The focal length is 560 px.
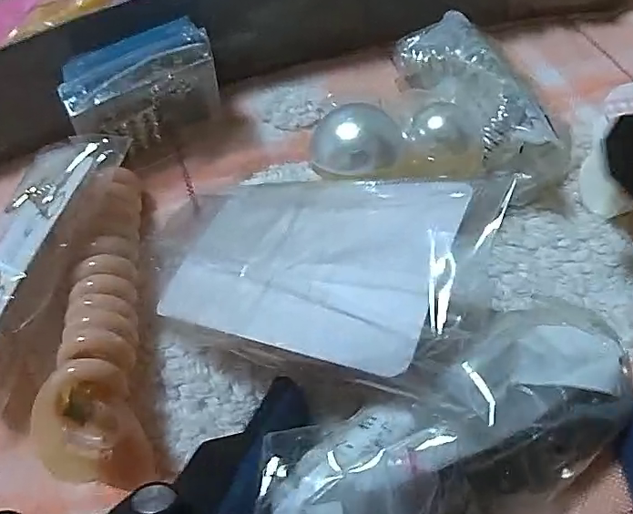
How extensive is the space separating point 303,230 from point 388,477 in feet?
0.166

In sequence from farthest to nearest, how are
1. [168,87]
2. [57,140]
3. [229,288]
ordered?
[57,140]
[168,87]
[229,288]

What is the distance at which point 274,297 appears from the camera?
0.347 feet

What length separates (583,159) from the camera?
5.83 inches

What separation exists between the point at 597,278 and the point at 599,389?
47 mm

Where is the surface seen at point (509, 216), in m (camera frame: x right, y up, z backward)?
(0.051, 0.011, -0.142)

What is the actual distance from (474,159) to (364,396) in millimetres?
63

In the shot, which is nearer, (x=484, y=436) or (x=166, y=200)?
(x=484, y=436)

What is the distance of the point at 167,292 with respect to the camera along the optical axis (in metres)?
0.128

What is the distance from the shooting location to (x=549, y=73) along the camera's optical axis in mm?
171

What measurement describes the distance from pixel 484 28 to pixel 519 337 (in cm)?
13.5

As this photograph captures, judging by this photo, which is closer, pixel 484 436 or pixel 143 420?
pixel 484 436

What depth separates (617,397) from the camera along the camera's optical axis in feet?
0.289

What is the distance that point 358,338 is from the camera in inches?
3.60

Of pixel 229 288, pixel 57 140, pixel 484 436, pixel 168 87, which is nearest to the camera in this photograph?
pixel 484 436

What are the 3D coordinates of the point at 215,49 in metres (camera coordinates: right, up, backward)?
(-0.034, 0.064, -0.167)

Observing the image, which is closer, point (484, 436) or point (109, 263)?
point (484, 436)

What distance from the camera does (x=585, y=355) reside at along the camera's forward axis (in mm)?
92

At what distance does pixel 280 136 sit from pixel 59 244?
0.072m

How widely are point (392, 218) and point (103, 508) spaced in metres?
0.089

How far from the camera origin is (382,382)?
9.2 centimetres

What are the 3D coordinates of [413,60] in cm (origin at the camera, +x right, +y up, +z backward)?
(2.8, 6.1, -16.6)

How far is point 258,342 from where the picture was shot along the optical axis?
105 millimetres
